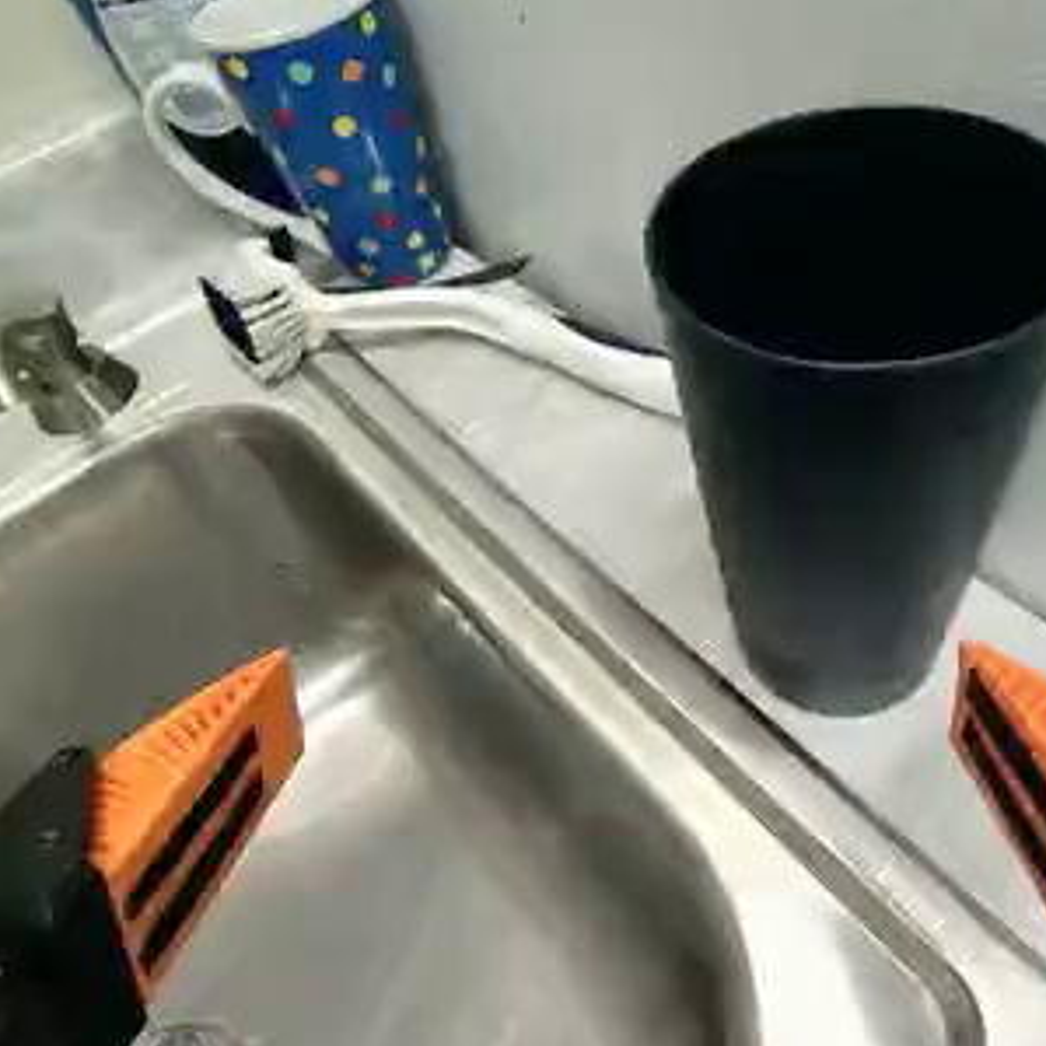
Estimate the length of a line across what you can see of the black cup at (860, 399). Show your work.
True size ~ 7.9 cm
Opposite edges: (664, 321), (1015, 461)
Size in pixels = sqrt((1015 - 664)**2 + (461 - 321)**2) = 378 px
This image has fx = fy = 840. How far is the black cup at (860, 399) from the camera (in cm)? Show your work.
Depth = focal length * true size / size in pixels = 840 * 7.9 / 378 = 17.6 cm
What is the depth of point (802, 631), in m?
0.232
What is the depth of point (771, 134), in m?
0.195
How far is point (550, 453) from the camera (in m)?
0.369
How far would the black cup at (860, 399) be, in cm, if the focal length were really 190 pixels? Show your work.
Depth = focal length * true size / size in pixels = 190 * 7.9 / 378 = 4.0 cm
